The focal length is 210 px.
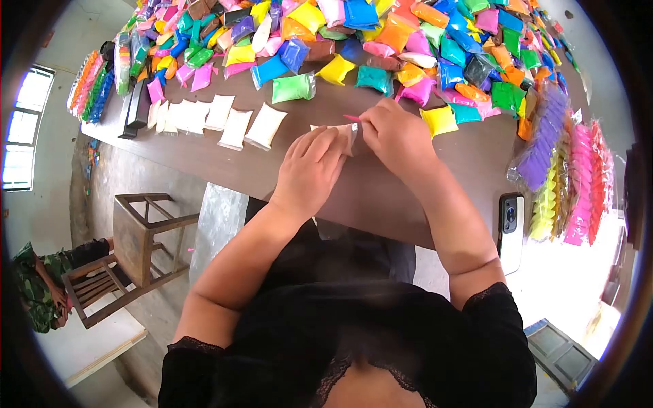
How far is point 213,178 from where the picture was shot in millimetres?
366

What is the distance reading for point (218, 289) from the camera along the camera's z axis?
9.52 inches

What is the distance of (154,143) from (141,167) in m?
1.165

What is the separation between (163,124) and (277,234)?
381mm

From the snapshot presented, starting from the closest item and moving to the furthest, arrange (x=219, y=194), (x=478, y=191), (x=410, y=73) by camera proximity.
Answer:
(x=410, y=73) → (x=478, y=191) → (x=219, y=194)

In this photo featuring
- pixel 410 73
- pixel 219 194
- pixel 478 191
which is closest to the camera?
pixel 410 73

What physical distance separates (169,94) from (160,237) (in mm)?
1176

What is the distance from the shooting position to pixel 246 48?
300 millimetres

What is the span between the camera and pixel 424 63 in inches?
10.65

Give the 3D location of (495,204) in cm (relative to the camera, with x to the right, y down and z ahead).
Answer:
(33.6, 1.4, 30.5)

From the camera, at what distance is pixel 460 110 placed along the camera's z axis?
28.6 centimetres

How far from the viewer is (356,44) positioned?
29.3 centimetres

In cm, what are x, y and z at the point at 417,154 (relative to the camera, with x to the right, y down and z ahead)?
(11.4, -5.1, 23.2)

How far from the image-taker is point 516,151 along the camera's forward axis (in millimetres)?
290

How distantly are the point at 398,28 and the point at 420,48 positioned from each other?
5.7cm

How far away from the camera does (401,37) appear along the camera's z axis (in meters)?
0.246

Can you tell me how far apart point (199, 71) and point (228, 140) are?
0.193 meters

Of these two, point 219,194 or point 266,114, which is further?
point 219,194

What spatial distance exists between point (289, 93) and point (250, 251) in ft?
0.842

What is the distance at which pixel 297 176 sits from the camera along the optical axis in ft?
0.910

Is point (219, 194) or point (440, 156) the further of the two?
point (219, 194)

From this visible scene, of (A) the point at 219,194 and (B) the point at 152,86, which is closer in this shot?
(B) the point at 152,86

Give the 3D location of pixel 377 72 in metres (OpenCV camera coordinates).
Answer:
(0.089, -0.208, 0.295)
